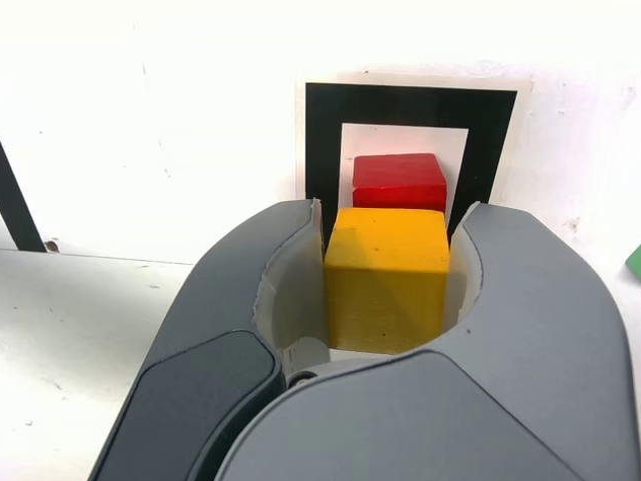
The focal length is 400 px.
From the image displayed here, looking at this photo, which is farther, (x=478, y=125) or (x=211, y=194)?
(x=211, y=194)

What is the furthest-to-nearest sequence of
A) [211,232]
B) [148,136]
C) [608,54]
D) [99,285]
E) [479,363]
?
[99,285] → [211,232] → [148,136] → [608,54] → [479,363]

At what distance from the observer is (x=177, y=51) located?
7.23 inches

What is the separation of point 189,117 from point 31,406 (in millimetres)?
318

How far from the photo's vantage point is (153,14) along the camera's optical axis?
0.579 feet

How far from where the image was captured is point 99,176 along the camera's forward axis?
221 mm

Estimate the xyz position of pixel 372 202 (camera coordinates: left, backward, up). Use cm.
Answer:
(-2.2, -16.9, 1.6)

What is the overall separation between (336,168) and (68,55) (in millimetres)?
141

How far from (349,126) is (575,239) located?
13.9 centimetres

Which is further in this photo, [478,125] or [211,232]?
[211,232]

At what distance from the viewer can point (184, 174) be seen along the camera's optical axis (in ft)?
0.708

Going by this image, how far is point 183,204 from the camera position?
22.6cm

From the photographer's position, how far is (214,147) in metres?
0.206

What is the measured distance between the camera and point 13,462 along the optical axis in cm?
39.9

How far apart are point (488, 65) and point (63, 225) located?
25.2cm

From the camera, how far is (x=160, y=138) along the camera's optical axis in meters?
0.206

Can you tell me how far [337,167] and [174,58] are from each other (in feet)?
0.308

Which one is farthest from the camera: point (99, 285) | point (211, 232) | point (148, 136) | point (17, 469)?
point (17, 469)

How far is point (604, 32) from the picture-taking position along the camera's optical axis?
6.53 inches

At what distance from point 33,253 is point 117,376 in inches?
4.72

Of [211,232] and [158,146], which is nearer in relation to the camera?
[158,146]

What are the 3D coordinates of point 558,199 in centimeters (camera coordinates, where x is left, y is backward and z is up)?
(-12.3, -20.5, 2.1)

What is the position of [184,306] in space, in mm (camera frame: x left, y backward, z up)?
(29, -83, -14)
